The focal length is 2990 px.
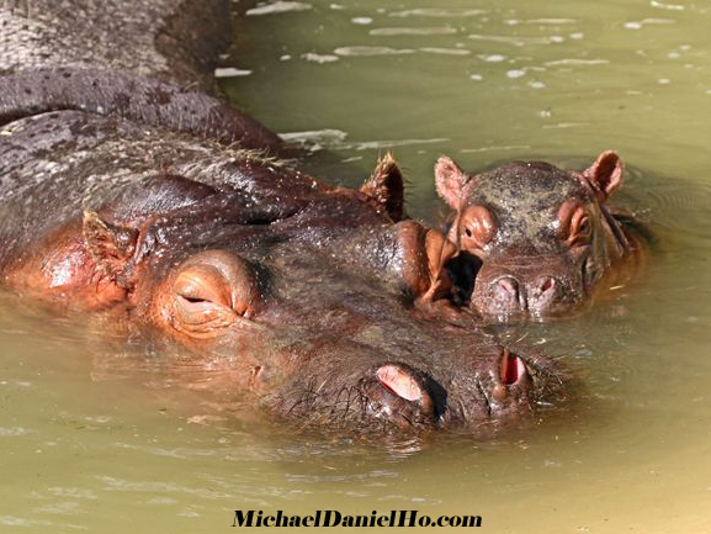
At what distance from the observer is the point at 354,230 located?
37.5 feet

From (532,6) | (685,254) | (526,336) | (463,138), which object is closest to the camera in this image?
(526,336)

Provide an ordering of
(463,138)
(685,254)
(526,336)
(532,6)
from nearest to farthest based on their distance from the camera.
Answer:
(526,336) → (685,254) → (463,138) → (532,6)

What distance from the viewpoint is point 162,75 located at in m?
16.4

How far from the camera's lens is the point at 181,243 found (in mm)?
11329

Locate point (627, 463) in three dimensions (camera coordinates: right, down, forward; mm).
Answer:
(865, 622, 9491)

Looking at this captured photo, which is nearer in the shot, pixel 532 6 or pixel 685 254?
pixel 685 254

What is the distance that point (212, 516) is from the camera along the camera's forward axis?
29.4 ft

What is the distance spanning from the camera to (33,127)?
13423mm

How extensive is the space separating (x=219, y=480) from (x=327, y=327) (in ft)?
3.21

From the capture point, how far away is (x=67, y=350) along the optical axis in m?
11.6

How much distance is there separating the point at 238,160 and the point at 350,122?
5.66 meters

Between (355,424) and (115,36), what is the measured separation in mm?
7690

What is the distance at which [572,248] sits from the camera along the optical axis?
1355 centimetres

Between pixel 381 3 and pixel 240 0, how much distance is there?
1016 mm

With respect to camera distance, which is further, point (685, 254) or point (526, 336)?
point (685, 254)

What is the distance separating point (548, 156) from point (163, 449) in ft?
23.6

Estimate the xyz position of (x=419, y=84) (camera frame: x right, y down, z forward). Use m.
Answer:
(0.41, -1.16, 18.94)

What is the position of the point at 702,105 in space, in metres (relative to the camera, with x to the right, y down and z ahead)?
(2.07, -0.96, 17.84)

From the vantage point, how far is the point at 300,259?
11031mm

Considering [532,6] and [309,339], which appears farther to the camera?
[532,6]

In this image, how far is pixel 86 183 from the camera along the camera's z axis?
1243cm

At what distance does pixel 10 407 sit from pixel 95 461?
0.99m
